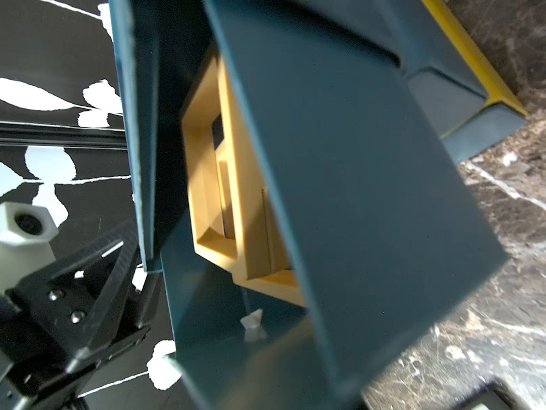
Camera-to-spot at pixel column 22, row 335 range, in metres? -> approximately 0.143 m
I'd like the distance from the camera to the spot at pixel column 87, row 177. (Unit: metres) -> approximately 0.534 m
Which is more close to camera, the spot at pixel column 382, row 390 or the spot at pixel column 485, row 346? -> the spot at pixel column 485, row 346
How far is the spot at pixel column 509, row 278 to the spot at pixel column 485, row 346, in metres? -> approximately 0.059 m
